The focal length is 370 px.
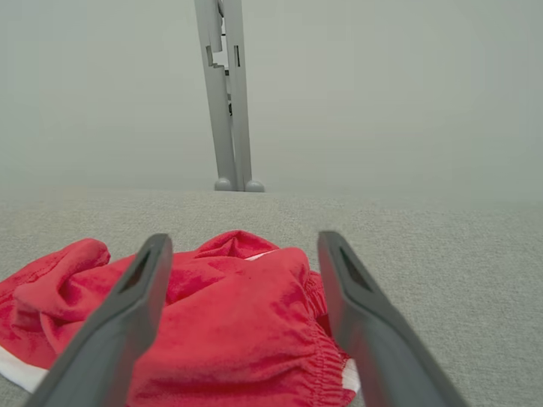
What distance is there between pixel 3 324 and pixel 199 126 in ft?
1.792

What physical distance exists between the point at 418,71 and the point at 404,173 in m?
0.182

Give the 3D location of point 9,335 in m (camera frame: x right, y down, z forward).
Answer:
(-0.195, 0.099, 0.251)

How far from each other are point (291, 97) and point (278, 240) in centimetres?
38.9

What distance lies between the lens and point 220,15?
2.084 feet

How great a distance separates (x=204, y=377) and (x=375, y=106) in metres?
0.602

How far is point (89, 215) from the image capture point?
419 millimetres

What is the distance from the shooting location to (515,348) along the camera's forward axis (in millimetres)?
256

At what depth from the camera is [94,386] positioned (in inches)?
2.36

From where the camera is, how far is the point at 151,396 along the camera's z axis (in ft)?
0.522

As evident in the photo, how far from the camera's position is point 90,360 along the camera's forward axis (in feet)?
0.208

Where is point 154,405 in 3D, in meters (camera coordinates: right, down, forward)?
(-0.052, 0.090, 0.157)

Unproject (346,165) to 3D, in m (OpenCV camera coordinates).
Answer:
(0.141, -0.072, 0.727)

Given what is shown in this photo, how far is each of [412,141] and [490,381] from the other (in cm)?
51.6

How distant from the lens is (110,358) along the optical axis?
2.59 inches

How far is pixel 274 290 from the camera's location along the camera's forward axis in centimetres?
17.7

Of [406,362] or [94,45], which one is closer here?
[406,362]

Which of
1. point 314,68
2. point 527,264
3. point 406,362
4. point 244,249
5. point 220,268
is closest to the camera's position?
point 406,362

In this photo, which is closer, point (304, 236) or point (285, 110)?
point (304, 236)

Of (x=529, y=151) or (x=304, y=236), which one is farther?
(x=529, y=151)

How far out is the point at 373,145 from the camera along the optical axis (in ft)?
2.299

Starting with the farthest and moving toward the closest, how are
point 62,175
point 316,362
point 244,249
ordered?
point 62,175 > point 244,249 > point 316,362

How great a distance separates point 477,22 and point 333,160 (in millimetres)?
300
